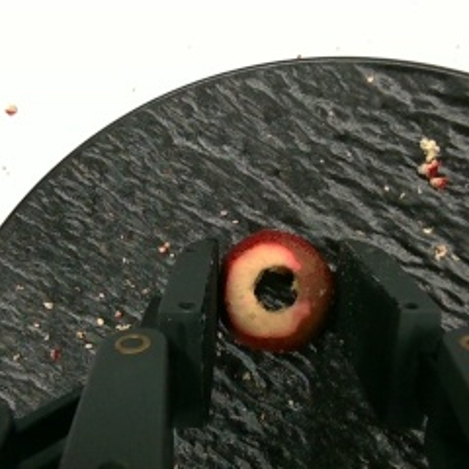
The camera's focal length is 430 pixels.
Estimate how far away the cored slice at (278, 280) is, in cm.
10.1
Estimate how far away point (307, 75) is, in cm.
11.1
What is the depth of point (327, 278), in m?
0.090
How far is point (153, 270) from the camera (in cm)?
12.0
